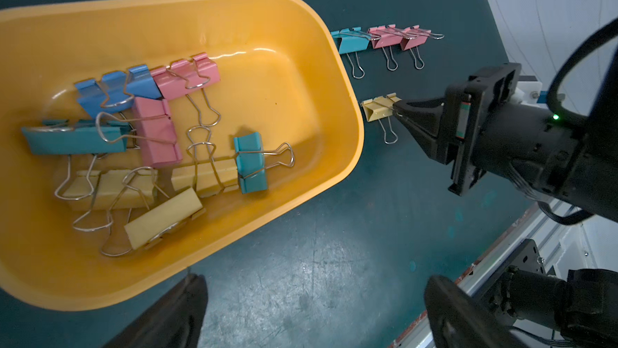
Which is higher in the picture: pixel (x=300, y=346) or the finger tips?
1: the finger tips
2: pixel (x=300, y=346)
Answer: 1
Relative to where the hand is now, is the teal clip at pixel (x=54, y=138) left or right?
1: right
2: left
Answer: 2
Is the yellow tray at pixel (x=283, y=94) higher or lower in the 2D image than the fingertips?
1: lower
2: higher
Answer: 2
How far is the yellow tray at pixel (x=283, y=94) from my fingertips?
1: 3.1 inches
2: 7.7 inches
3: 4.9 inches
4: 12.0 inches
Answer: 2
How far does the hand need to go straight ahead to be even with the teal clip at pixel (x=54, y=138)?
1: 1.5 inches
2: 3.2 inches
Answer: 2
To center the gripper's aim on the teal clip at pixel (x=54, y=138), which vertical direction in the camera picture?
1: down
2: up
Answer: 2
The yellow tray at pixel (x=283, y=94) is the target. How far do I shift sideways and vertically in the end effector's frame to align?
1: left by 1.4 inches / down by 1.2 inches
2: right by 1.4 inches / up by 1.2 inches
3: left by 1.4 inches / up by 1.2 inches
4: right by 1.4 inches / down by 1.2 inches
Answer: 3
